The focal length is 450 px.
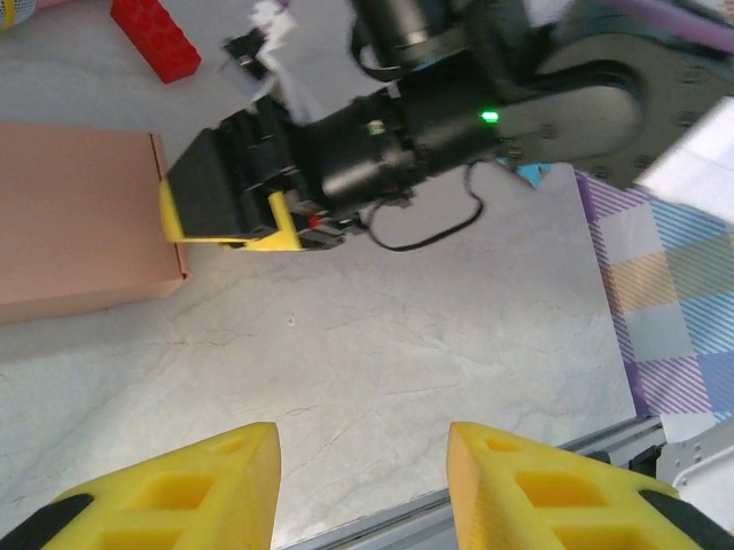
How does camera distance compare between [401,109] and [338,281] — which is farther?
[338,281]

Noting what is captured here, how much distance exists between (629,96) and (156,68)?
12.99 inches

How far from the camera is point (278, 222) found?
0.24m

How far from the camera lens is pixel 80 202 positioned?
0.25 metres

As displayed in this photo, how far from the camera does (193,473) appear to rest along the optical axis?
2.76 inches

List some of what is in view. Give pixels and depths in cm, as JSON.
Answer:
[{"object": "red brick", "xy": [155, 37], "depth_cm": 33.7}]

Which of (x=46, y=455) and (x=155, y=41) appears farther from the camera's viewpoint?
(x=155, y=41)

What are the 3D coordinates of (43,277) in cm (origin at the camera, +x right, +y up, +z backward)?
(-16.7, -0.1, -23.4)

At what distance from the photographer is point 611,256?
0.81 meters

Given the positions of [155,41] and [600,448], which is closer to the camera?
[155,41]

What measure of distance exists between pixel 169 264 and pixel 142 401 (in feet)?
0.30

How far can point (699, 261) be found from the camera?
0.71 metres

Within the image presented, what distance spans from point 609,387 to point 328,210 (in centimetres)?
60.5

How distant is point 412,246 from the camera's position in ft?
1.56

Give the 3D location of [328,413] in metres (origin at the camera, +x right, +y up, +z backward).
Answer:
(-0.026, -0.112, -0.369)

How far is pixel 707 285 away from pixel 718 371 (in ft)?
0.44

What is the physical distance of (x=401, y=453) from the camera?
0.40m

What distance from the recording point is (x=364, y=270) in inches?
16.96
